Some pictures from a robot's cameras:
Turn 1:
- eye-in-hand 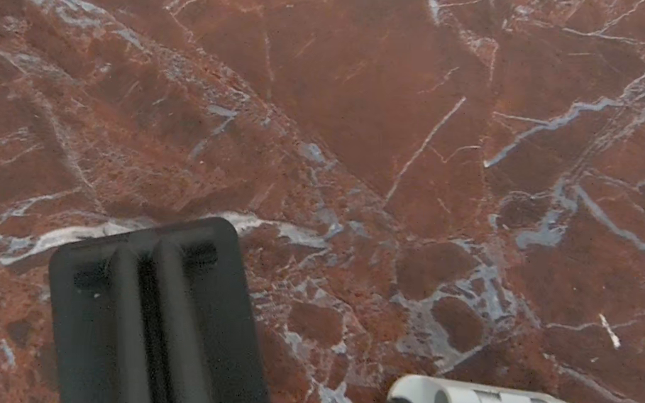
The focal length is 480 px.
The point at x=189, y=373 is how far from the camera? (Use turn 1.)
11.9 cm
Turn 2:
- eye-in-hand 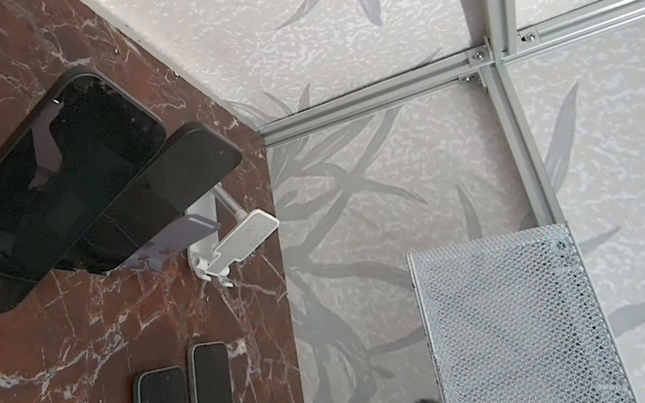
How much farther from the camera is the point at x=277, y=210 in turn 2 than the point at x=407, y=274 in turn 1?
68.2 cm
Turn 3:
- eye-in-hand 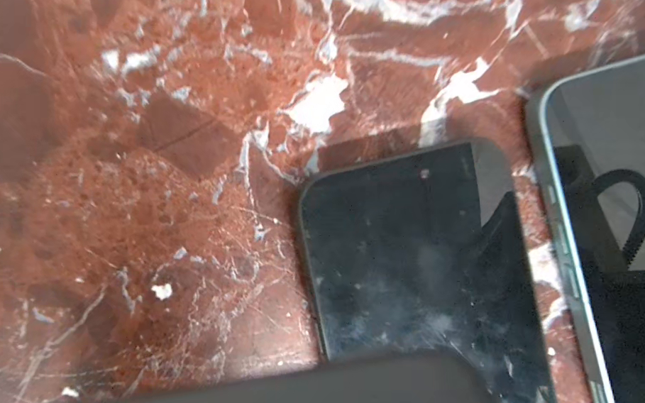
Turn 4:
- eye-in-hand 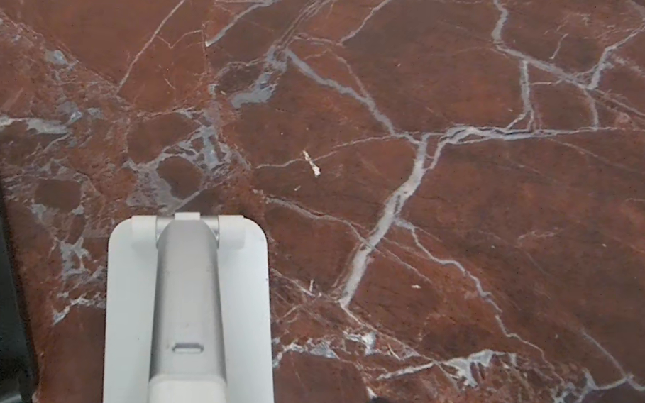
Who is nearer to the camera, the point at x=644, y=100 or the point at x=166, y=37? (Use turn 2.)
the point at x=166, y=37
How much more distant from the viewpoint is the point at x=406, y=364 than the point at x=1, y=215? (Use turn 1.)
4.1 cm
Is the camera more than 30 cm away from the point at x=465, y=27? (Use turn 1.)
no
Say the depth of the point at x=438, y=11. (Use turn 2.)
70.9 cm
